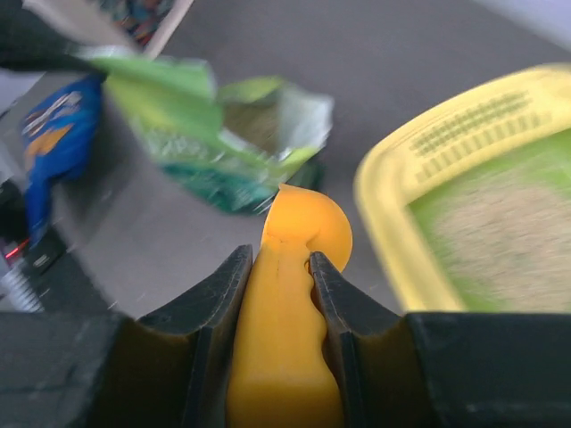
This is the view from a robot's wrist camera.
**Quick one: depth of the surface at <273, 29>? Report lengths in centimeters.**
56.9 centimeters, roughly.

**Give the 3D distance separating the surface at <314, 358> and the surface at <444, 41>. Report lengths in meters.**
It comes to 0.542 meters.

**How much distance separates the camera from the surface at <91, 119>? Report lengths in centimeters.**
Around 54.2 centimeters.

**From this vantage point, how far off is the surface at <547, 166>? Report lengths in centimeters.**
The depth is 41.5 centimeters.

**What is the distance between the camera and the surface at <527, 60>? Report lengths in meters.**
0.455 meters.

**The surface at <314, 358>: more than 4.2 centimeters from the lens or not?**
yes

